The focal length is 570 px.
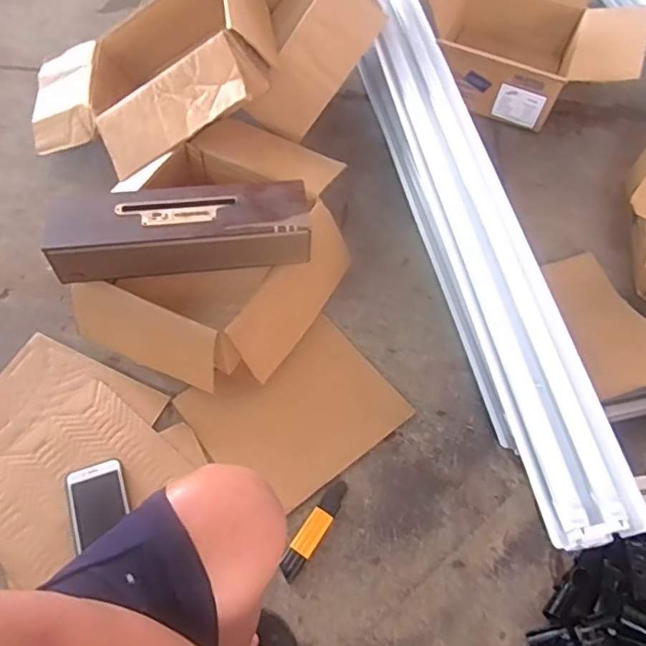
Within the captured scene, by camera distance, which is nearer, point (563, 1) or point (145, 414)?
point (145, 414)

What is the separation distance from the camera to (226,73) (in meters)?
0.974

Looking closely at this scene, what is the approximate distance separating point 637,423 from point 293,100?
863mm

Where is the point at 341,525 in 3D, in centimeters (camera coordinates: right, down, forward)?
(2.6, 29.3, 82.3)

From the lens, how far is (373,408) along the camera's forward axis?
0.892m

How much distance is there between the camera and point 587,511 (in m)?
0.656

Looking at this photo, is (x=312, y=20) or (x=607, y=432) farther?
(x=312, y=20)

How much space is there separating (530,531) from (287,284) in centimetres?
52.1

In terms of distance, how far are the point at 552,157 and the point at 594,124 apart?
16.3 centimetres

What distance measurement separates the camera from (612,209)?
3.949ft

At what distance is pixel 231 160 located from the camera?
3.347ft

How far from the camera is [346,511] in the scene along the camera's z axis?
32.81 inches

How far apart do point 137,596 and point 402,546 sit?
1.648ft

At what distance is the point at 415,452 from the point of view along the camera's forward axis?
2.903 ft

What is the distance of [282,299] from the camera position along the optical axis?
89.3 cm

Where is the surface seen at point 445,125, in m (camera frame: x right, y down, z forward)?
(0.219, -0.352, 1.013)

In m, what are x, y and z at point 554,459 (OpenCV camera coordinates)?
(0.282, 0.166, 0.693)

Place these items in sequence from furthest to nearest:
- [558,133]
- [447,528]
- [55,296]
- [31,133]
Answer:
[558,133] → [31,133] → [55,296] → [447,528]

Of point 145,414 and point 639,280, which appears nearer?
point 145,414

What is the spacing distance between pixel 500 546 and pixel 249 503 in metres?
0.542

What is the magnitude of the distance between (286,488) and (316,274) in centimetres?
34.5

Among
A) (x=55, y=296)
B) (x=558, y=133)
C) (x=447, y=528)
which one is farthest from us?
(x=558, y=133)

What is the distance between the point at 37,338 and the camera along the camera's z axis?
3.121 feet
